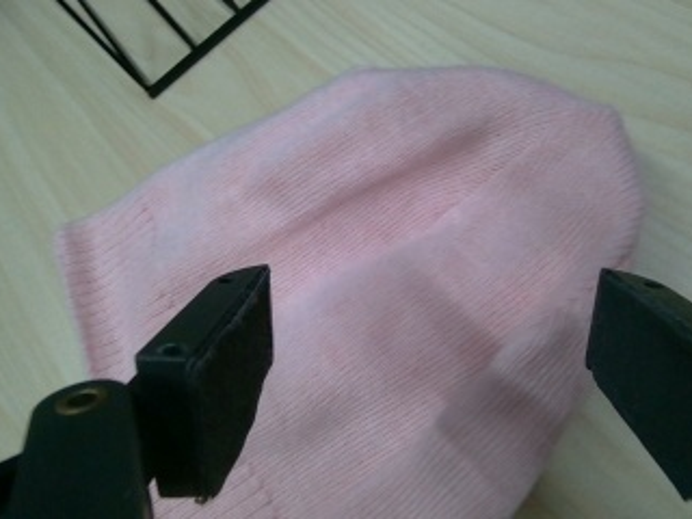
What is the depth value of the spot at [500, 208]?

5.9 in

What is the depth value of the spot at [600, 111]?

5.6 in

What is the depth value of the spot at [258, 316]?

3.5 in

What is the depth value of the spot at [55, 347]?

8.9 in

What is the depth value of the spot at [466, 293]?

5.8 in

What is the depth value of the spot at [394, 288]?

6.1 in

Depth of the spot at [148, 68] from the viewer?

10.5 in

How far off is the spot at [394, 288] from the spot at [258, 316]?

2.9 in

